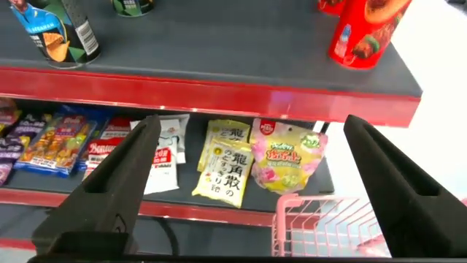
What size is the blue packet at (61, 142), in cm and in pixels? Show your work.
Actual span ≈ 22.9 cm
Edges: (39, 173), (87, 108)
Span in the image = √((87 - 39)² + (173 - 108)²) = 81 px
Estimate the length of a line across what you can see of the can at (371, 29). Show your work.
Actual span ≈ 6.3 cm
Edges: (341, 14), (390, 39)
Span in the image = √((390 - 341)² + (39 - 14)²) = 55 px
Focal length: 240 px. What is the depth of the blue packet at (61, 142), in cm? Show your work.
Depth = focal length · actual span / span in the image = 240 · 22.9 / 81 = 67.9 cm
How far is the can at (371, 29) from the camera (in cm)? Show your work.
Depth = focal length · actual span / span in the image = 240 · 6.3 / 55 = 27.5 cm
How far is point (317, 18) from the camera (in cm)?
40.8
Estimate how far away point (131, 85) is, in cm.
29.4
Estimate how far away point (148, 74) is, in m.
0.29
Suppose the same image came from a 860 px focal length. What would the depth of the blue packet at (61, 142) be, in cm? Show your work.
Depth = focal length · actual span / span in the image = 860 · 22.9 / 81 = 243.1 cm
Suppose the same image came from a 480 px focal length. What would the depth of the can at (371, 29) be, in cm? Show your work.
Depth = focal length · actual span / span in the image = 480 · 6.3 / 55 = 55.0 cm
